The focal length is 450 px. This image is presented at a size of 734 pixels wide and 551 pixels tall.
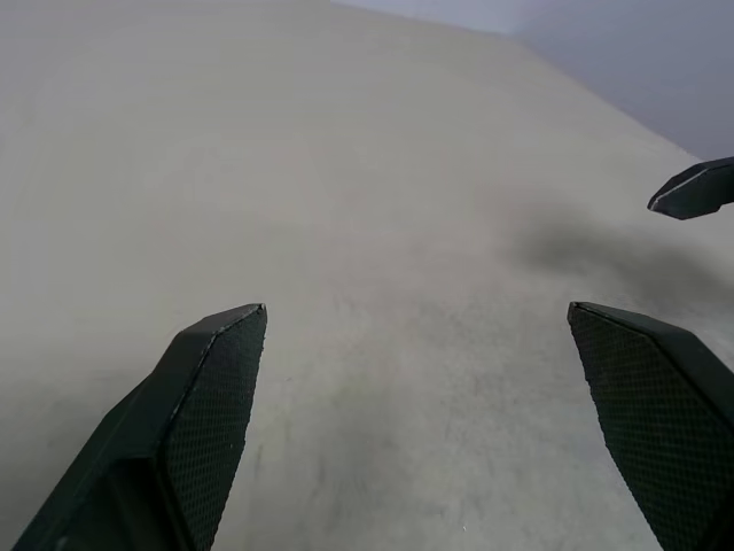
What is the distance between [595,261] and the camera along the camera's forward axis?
0.947ft

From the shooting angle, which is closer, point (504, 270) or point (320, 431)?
point (320, 431)

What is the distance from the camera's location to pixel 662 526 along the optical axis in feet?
0.231

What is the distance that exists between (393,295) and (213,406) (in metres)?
0.150

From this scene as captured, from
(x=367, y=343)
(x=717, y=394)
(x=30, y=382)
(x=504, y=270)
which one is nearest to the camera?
(x=717, y=394)

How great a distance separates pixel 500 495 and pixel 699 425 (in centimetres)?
11.1

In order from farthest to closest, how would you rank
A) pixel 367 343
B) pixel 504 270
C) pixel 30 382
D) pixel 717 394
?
pixel 504 270 → pixel 367 343 → pixel 30 382 → pixel 717 394

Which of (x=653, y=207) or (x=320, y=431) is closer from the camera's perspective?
(x=320, y=431)

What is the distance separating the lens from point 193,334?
7.6 centimetres

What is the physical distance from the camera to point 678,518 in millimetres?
67

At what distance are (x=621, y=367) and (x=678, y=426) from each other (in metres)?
0.017

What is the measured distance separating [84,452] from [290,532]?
9.0cm

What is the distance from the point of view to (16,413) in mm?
129

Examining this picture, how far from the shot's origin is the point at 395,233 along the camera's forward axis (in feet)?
0.827

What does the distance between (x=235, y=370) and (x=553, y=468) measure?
0.144 meters

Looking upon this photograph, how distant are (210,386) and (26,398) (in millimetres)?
100

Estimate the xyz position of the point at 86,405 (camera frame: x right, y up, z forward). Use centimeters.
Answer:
(-8.6, -3.9, 13.6)

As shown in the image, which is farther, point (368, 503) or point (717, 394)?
point (368, 503)

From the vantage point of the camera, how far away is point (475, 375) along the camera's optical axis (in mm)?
195

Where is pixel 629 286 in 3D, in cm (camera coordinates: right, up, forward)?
(16.3, -0.5, 27.7)

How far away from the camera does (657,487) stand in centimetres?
7.1

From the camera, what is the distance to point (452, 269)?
9.60 inches

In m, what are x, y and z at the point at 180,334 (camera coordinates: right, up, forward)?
(-0.032, -0.010, 0.076)
